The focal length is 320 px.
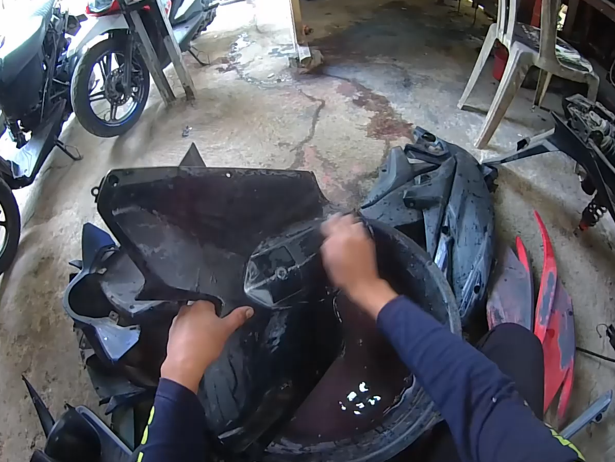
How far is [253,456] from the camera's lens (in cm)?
35.2

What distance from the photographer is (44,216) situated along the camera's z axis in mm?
1088

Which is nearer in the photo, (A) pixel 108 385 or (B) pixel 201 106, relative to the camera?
(A) pixel 108 385

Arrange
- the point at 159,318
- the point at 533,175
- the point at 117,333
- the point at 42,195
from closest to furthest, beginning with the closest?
the point at 117,333 → the point at 159,318 → the point at 533,175 → the point at 42,195

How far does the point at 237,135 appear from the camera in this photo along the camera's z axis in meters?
1.170

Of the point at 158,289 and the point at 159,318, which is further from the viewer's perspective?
the point at 159,318

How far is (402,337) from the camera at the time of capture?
1.276ft

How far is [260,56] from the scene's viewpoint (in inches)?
63.31

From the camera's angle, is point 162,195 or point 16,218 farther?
point 16,218

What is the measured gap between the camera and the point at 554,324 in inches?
23.39

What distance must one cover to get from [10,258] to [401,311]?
60.44 inches

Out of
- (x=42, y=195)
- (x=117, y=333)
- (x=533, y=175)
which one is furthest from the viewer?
(x=42, y=195)

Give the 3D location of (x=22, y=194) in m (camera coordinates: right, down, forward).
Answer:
(-1.559, -0.210, 1.207)

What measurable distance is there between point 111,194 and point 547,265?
3.208 feet

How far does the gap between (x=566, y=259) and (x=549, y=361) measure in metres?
0.389

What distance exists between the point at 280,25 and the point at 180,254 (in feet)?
6.699

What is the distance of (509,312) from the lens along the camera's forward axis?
634 mm

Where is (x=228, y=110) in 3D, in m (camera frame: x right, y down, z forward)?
(-0.335, -0.523, 1.273)

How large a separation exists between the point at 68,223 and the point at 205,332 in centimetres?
111.1

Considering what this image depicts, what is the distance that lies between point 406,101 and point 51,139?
1693 mm

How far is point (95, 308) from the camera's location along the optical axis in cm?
59.0

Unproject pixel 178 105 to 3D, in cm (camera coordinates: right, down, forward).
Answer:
(-57.2, -56.8, 126.5)

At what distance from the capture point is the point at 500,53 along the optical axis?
1241mm
